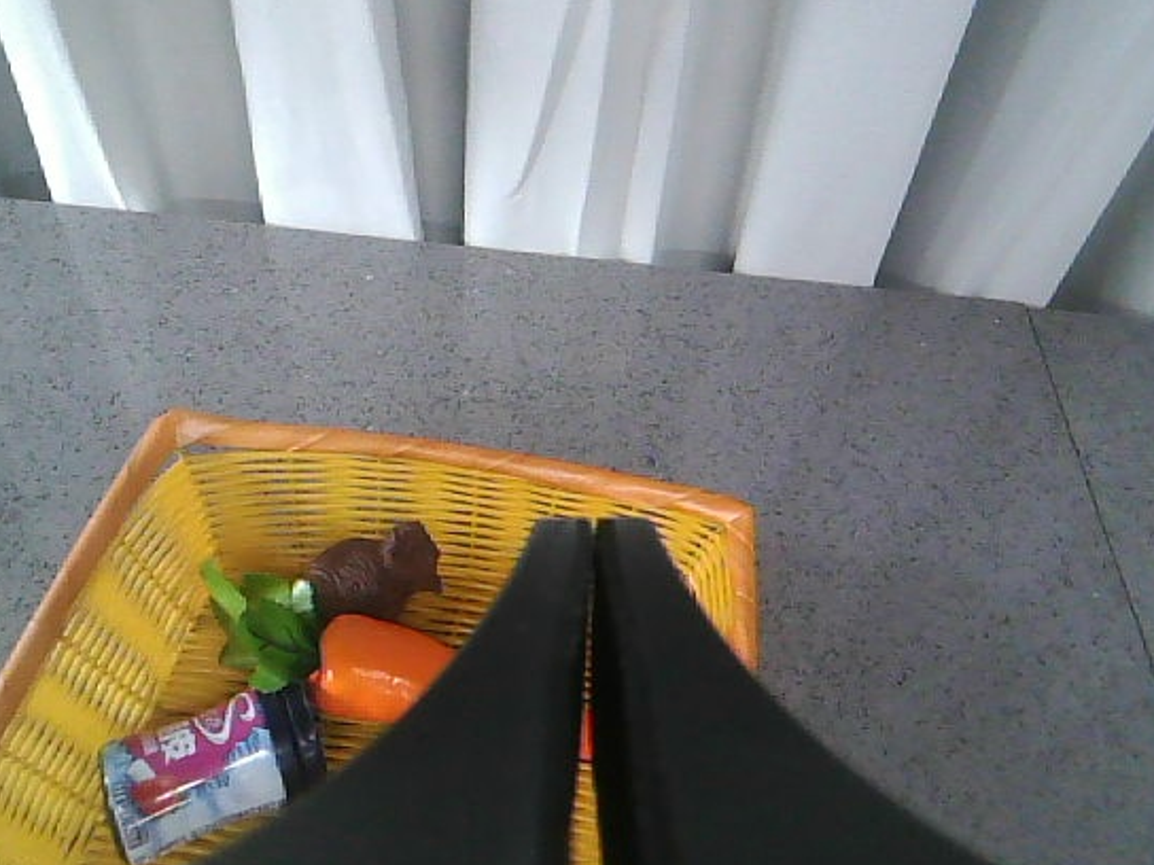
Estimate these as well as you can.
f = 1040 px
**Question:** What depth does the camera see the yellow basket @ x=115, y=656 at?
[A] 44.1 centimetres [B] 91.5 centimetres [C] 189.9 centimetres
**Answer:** A

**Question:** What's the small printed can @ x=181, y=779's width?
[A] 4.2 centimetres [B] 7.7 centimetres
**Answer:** A

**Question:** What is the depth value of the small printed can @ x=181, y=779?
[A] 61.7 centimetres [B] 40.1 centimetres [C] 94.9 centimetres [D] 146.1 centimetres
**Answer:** B

